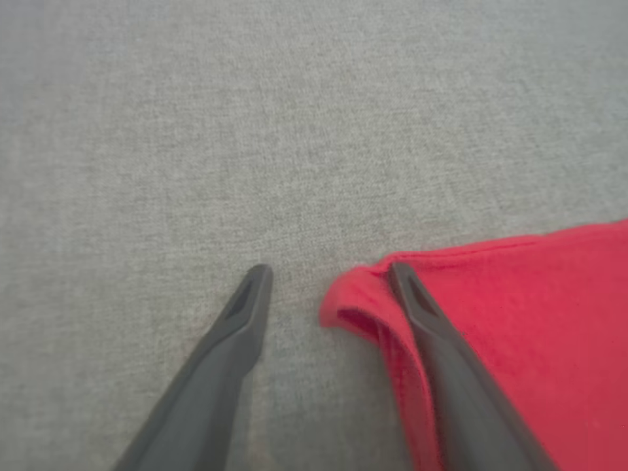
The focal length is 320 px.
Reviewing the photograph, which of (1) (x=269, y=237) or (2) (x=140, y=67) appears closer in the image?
(1) (x=269, y=237)

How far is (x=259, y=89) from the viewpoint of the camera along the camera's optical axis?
12.7cm

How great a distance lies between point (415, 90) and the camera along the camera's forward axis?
0.437ft

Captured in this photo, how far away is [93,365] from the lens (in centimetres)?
8.5

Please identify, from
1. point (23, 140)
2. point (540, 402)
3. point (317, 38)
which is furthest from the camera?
point (317, 38)

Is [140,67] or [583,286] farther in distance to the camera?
[140,67]

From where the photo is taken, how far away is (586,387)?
0.085 metres

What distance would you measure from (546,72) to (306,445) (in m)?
0.187

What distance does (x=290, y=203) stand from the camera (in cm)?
10.7

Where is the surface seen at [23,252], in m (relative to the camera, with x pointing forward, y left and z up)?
(0.096, 0.085, -0.005)

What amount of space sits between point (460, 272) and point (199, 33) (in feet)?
0.466

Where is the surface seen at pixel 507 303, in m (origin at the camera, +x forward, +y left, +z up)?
(0.096, -0.061, -0.022)

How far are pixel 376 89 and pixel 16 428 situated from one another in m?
0.157

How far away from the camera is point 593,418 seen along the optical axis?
0.266ft

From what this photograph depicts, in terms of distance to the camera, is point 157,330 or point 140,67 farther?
point 140,67

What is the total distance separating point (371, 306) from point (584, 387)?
7.0 centimetres

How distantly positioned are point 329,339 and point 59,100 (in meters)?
0.127

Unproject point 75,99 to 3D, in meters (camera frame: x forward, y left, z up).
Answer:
(0.120, 0.086, 0.049)

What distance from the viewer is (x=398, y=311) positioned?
0.083m

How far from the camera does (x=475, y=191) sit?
0.114 m

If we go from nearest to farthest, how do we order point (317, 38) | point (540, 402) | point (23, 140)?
point (540, 402) < point (23, 140) < point (317, 38)

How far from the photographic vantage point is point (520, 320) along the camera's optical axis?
93 millimetres

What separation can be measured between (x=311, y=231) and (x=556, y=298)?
0.272ft
